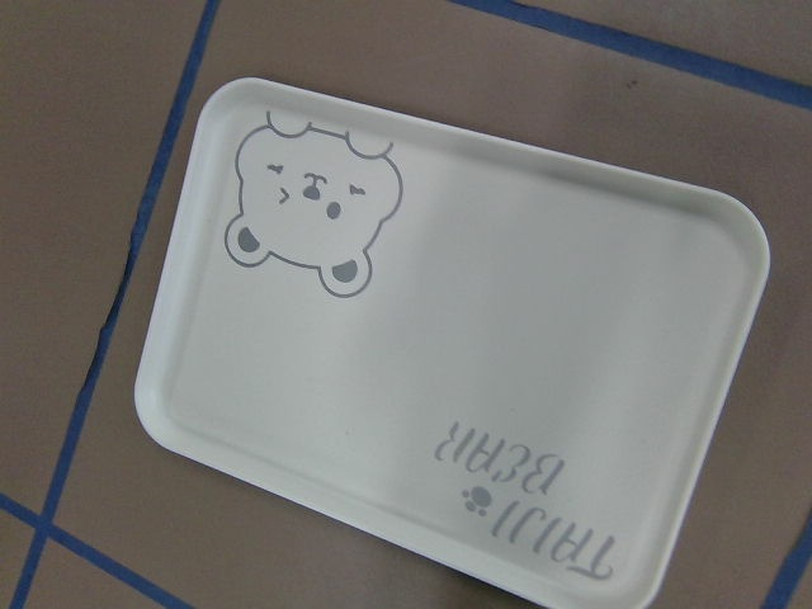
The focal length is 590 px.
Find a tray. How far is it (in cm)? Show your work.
Position in the image: (458, 339)
Opposite edges: (160, 282), (716, 419)
Span in the image = √((716 − 160)² + (419 − 282)²) = 573 px
Physical span ≈ 31.2 cm
Depth = focal length × physical span ÷ span in the image = 590 × 31.2 ÷ 573 = 32.1 cm
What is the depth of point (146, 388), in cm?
35.7
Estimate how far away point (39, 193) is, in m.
0.382
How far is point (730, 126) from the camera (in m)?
0.286
